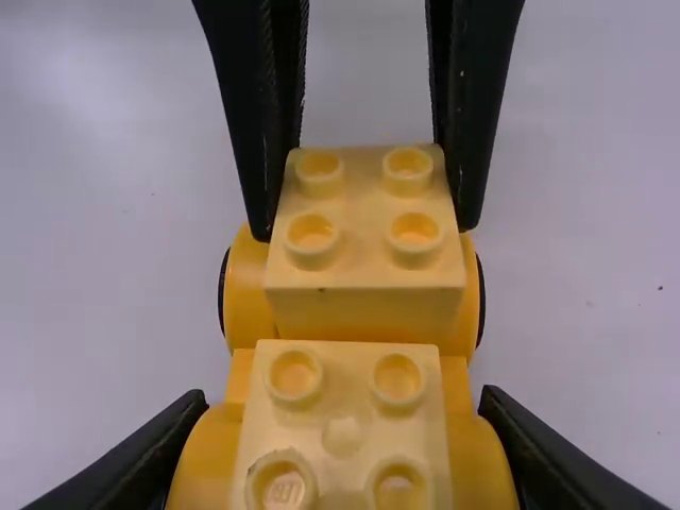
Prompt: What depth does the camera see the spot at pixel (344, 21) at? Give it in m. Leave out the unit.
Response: 0.222

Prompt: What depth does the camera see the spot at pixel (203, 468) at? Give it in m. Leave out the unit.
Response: 0.069

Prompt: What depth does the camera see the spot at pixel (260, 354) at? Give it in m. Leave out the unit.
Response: 0.070

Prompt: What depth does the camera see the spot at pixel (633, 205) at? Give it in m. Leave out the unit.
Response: 0.141

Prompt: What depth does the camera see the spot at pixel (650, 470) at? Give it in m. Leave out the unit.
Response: 0.094

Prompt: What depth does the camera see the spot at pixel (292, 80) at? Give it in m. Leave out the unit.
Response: 0.092

